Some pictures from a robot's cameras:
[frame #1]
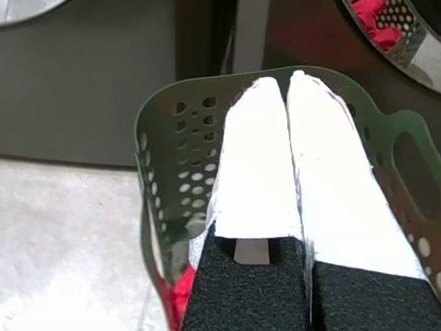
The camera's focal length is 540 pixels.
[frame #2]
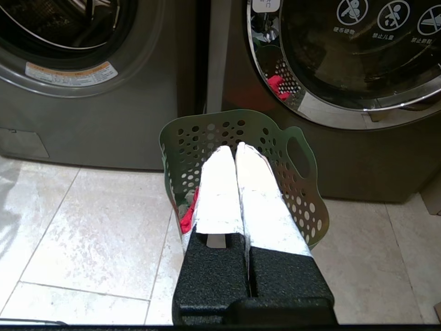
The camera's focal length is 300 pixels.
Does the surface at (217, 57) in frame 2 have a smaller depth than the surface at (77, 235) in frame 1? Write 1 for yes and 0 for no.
1
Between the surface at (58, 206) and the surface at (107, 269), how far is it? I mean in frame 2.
25.8 centimetres
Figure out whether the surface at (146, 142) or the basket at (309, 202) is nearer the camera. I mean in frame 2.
the basket at (309, 202)
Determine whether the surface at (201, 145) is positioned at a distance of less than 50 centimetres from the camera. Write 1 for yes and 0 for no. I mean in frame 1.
0
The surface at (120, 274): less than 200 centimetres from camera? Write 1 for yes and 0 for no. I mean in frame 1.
1
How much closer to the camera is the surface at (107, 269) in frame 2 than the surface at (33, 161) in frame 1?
17.8 centimetres
